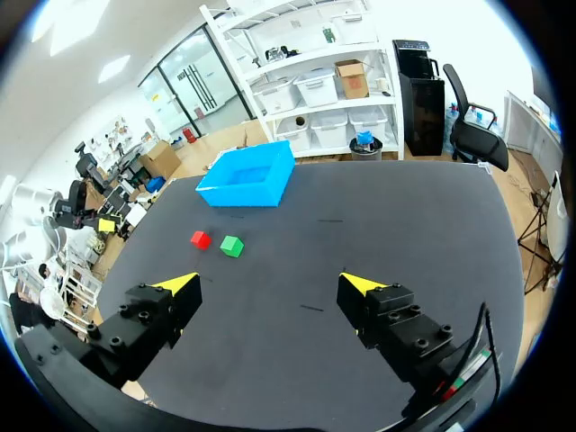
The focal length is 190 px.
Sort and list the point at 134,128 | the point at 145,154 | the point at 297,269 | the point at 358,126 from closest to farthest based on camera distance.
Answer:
the point at 297,269, the point at 358,126, the point at 145,154, the point at 134,128

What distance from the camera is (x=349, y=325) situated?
0.682ft

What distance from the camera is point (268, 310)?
0.876 feet

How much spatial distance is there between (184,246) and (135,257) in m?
0.27

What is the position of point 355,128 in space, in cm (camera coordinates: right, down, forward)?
(59.5, -62.2, 126.4)

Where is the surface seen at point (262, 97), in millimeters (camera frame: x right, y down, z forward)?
(-117, -878, 1297)

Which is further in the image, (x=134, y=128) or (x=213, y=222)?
(x=134, y=128)

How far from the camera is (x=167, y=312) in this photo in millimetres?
66

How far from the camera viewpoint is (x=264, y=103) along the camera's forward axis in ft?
4.41

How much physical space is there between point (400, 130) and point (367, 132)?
0.28m

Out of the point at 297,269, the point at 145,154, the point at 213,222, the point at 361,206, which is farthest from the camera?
the point at 145,154

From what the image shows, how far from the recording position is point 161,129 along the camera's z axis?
154.80 inches

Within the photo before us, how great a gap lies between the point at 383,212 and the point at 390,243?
0.06 m

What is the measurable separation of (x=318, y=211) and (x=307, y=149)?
137.6 cm

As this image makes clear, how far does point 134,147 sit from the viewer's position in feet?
10.34

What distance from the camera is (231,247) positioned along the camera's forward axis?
1.146 feet

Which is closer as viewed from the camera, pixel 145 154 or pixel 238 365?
pixel 238 365

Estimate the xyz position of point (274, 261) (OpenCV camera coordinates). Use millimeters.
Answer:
(-6, 90, 327)

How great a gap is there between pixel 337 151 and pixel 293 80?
687 mm

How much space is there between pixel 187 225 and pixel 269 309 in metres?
0.36

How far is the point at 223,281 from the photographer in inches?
13.20

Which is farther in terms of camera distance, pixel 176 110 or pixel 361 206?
pixel 176 110

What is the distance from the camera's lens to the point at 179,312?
76mm
